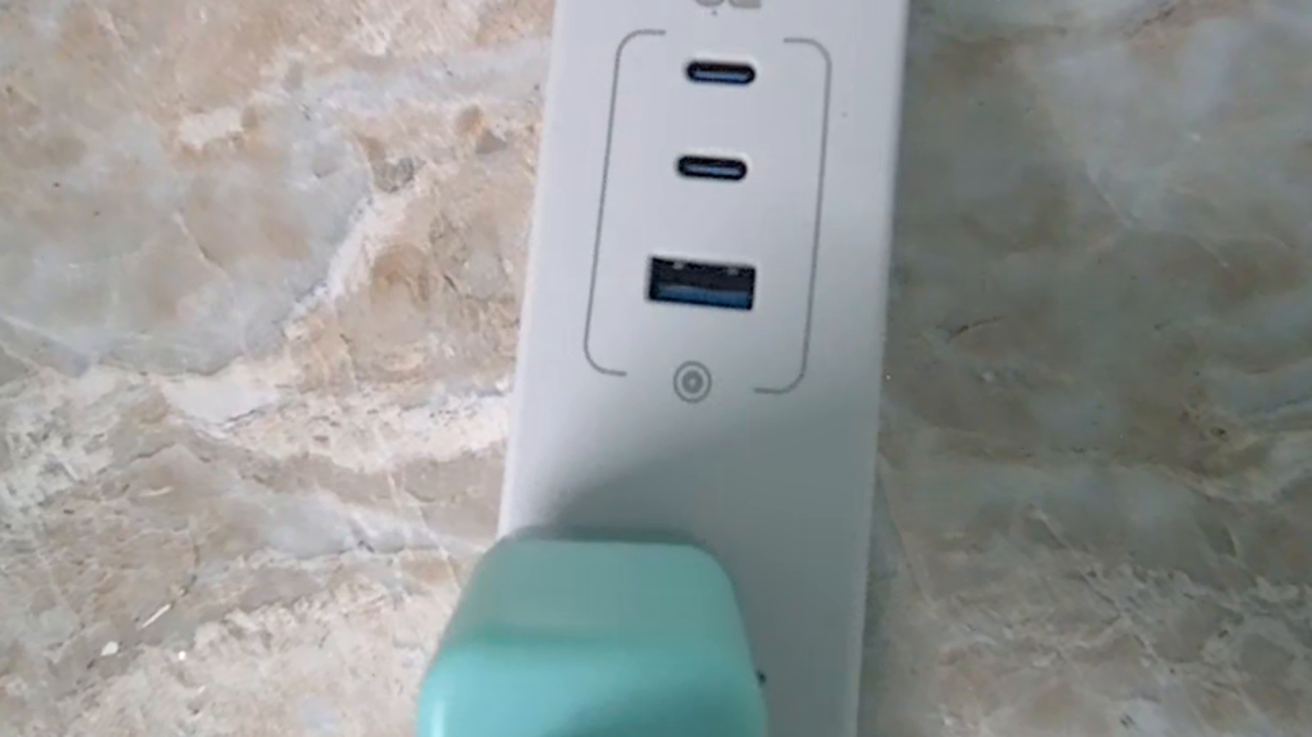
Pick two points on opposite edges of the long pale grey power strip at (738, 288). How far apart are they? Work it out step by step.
Real size ≈ 4.2 cm
Opposite edges: (526, 274), (884, 299)
Size in pixels = √((884 − 526)² + (299 − 274)²) = 359 px
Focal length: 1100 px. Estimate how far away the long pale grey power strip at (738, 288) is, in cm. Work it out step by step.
Distance = focal length × real size / size in pixels = 1100 × 4.2 / 359 = 12.9 cm
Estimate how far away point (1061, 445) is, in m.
0.15
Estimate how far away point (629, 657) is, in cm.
8.0
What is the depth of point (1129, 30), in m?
0.16
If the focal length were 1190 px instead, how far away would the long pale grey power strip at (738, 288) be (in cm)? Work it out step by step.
Distance = focal length × real size / size in pixels = 1190 × 4.2 / 359 = 13.9 cm
